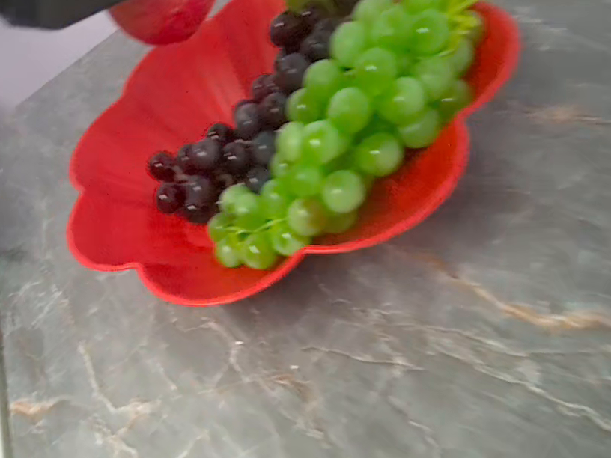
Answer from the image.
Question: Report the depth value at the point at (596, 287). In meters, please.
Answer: 0.238 m

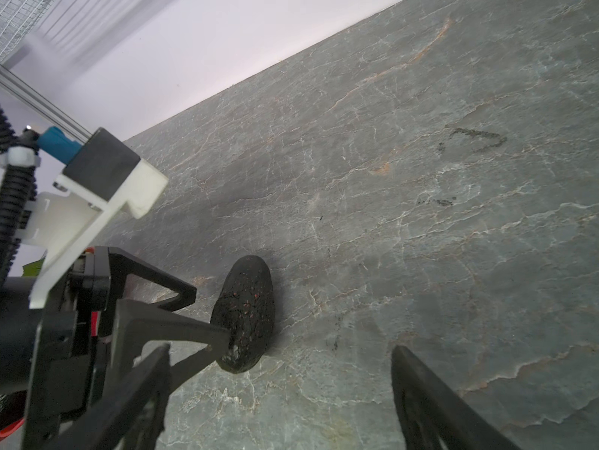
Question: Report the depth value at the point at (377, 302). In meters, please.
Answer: 0.204 m

